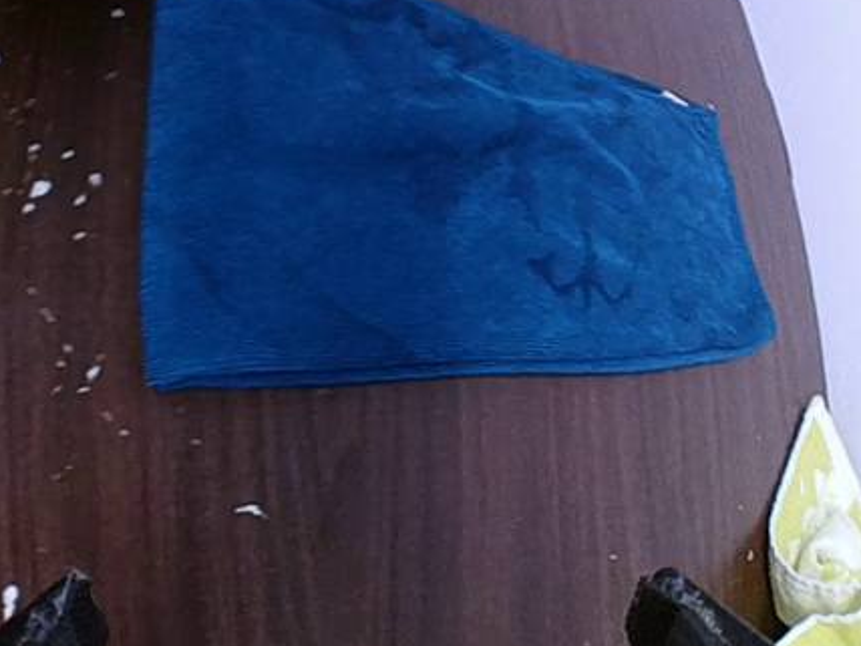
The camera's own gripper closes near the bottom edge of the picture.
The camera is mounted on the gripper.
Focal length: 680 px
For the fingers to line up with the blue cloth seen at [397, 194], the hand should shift 0.4 inches to the right.
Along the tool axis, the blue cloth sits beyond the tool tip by 5.7 inches.
